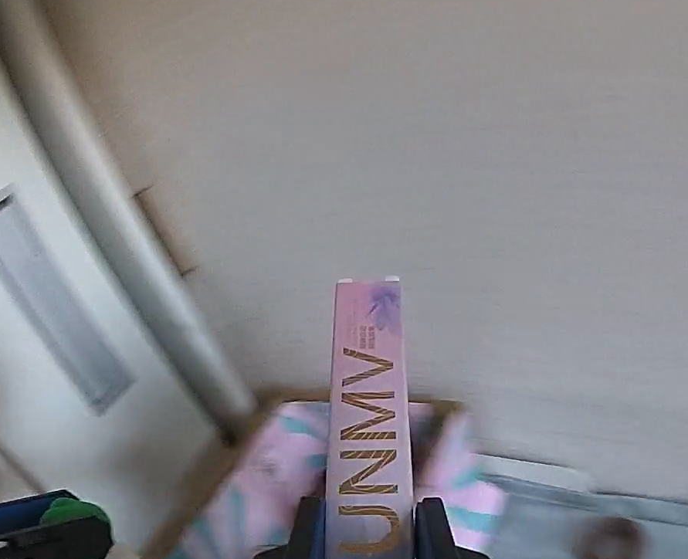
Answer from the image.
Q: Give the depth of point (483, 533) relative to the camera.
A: It's about 30.8 cm away.
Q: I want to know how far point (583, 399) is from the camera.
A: Roughly 25.5 cm.
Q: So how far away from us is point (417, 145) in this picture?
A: Looks like 23.6 cm.
